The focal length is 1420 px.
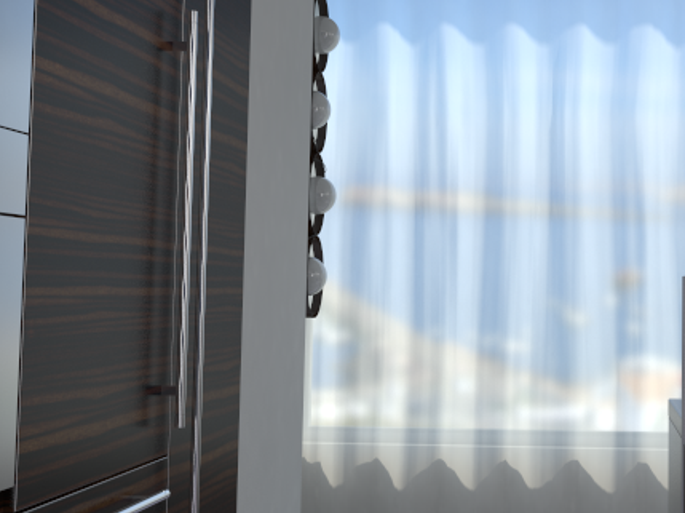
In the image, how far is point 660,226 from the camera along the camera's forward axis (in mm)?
6652

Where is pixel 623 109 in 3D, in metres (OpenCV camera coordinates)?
(1.35, -0.71, 6.71)

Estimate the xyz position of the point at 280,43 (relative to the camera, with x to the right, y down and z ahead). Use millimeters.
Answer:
(-187, -643, 4315)

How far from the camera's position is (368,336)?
22.7 ft

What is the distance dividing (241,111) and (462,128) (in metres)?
3.32

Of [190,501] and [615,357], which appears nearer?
[190,501]

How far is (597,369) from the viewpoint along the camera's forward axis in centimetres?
668

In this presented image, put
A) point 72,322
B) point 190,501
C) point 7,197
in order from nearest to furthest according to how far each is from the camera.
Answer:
point 7,197 → point 72,322 → point 190,501

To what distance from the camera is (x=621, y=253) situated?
21.9 feet

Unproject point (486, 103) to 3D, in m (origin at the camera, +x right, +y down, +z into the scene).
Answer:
(0.69, -0.74, 6.79)

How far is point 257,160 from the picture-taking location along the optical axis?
13.4ft

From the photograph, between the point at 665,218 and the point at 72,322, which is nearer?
the point at 72,322

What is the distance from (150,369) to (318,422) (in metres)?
4.04

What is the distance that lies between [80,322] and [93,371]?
0.12 m

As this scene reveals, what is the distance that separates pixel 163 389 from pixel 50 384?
61cm

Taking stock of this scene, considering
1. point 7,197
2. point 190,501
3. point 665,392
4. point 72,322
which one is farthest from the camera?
point 665,392

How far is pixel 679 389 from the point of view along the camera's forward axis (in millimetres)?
6568

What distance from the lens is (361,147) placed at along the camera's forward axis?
691 centimetres

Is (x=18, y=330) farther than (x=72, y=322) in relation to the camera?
No

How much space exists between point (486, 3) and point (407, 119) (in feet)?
2.22

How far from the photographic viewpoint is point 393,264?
689cm

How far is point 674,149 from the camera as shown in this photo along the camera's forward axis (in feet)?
21.7

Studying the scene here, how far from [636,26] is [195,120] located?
3995 millimetres
